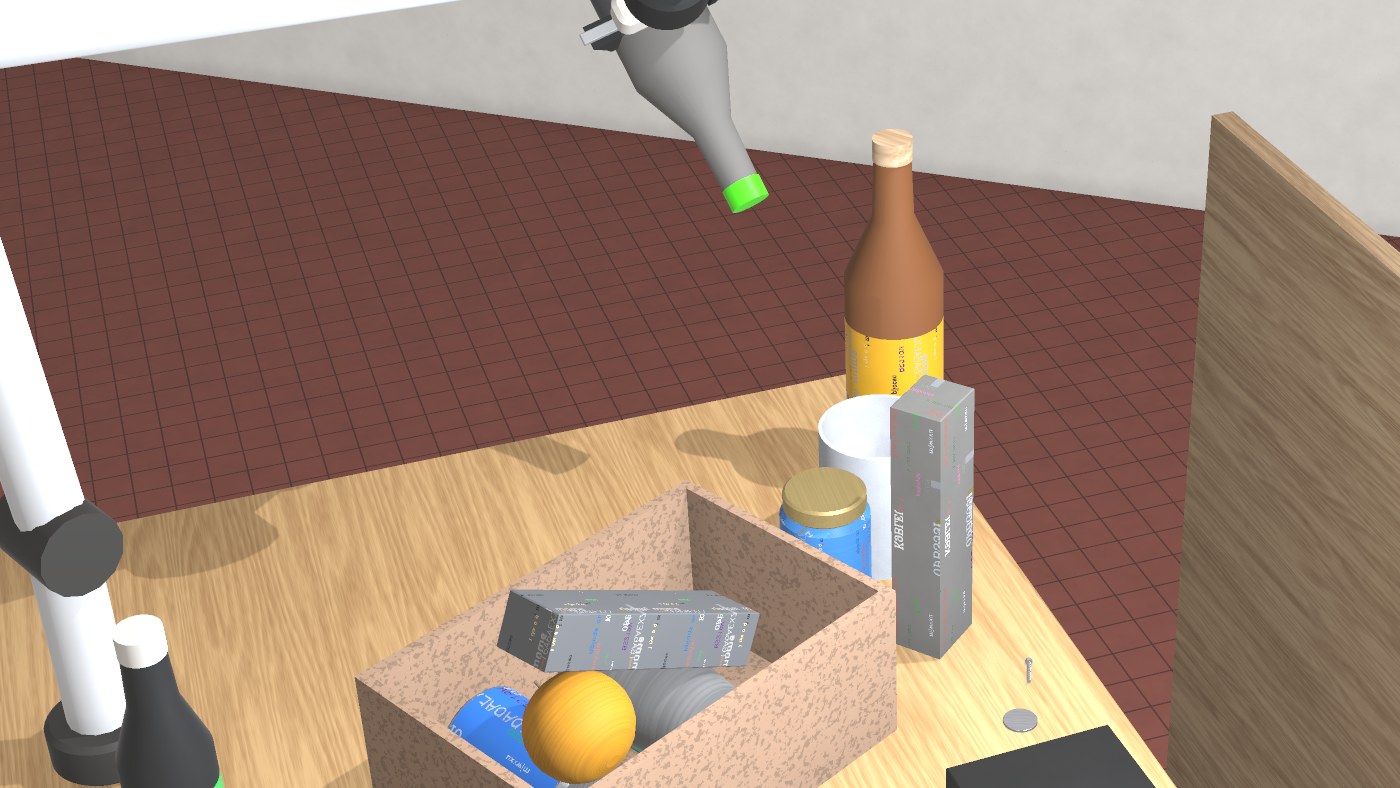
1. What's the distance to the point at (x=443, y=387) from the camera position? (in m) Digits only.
3.5
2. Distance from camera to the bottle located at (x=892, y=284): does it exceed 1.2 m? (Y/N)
Y
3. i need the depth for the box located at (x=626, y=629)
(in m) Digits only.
1.5
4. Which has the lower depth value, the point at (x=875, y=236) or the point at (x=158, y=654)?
point at (x=158, y=654)
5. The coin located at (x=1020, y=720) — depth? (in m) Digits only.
1.6
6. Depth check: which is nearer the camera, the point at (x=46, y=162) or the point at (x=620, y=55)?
point at (x=620, y=55)
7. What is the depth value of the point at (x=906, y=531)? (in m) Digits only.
1.7
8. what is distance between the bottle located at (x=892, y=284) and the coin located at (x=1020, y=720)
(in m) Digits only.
0.3
